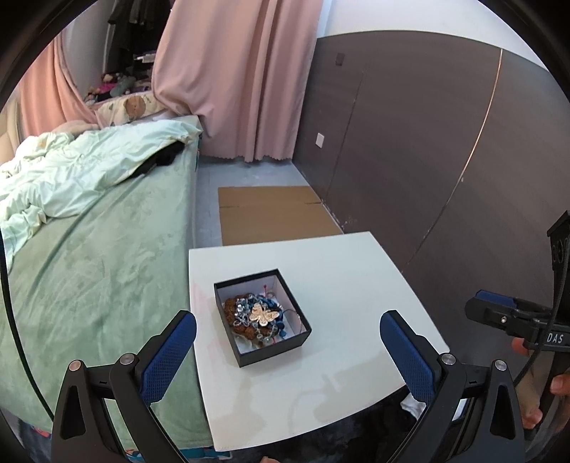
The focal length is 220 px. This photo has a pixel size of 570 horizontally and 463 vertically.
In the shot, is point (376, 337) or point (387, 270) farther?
point (387, 270)

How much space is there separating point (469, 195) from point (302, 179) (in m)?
1.302

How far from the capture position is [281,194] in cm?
145.4

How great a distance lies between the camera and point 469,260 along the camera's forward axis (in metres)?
0.539

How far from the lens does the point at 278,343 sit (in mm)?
259

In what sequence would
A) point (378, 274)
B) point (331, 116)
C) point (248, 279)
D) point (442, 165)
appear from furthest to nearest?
point (331, 116) > point (442, 165) > point (378, 274) > point (248, 279)

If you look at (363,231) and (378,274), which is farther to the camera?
(363,231)

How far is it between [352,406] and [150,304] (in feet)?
1.171

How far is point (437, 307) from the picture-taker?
0.675 metres

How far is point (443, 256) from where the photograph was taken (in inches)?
25.51

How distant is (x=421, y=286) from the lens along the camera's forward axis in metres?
0.753

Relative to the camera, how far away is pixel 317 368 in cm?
28.9

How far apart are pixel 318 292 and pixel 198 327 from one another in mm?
218

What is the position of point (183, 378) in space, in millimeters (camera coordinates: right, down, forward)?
(-145, 183, 243)

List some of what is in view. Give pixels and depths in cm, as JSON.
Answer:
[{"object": "white table", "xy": [342, 271], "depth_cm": 44.1}, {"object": "gold butterfly", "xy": [264, 315], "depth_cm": 29.4}, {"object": "bed", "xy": [100, 256], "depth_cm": 34.4}, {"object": "pink curtain", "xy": [242, 78], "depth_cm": 117.0}]

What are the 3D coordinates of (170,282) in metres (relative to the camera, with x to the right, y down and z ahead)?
(-0.210, 0.063, 0.354)

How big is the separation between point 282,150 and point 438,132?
4.305 ft

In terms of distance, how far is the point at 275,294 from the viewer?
14.06 inches
